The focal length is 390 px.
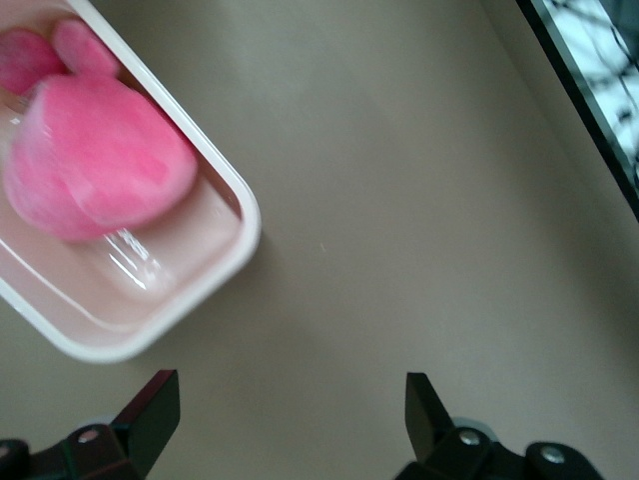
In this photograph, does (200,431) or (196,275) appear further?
(200,431)

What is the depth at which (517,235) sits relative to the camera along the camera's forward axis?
21.36 inches

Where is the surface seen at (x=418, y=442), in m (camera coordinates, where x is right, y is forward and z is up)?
(0.032, 0.128, -0.067)

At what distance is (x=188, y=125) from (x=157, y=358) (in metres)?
0.327

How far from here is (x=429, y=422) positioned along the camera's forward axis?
115 mm

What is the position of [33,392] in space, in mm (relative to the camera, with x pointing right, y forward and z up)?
(-382, 507, -200)

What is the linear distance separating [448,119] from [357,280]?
24.8 cm

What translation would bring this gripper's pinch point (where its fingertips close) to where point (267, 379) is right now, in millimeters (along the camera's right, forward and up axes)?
(-65, 370, -131)

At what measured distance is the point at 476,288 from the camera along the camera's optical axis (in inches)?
21.51

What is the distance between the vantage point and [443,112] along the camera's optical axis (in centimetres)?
51.2

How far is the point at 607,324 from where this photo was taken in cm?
57.3

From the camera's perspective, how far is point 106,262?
47.4 centimetres

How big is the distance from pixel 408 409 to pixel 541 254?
1.640ft

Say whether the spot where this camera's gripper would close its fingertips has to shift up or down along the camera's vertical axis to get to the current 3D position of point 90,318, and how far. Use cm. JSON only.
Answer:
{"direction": "down", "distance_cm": 2.5}

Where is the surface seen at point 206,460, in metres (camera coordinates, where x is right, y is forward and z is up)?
(-0.163, 0.541, -0.309)

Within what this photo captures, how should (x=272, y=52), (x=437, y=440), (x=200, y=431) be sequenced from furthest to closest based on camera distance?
1. (x=200, y=431)
2. (x=272, y=52)
3. (x=437, y=440)

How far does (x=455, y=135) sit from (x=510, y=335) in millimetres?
298

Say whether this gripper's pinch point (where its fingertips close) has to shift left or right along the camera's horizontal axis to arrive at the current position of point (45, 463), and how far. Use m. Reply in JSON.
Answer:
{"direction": "left", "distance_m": 0.062}

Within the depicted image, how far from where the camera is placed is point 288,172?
19.78 inches

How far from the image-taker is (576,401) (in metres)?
0.584

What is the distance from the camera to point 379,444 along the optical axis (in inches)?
22.12

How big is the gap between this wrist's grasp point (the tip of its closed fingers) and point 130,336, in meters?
0.274

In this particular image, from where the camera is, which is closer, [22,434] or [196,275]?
[196,275]

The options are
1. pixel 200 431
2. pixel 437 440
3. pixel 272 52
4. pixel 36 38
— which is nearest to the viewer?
pixel 437 440

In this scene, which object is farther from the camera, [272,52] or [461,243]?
[461,243]

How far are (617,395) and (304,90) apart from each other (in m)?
0.649

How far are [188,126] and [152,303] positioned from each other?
24.4 cm
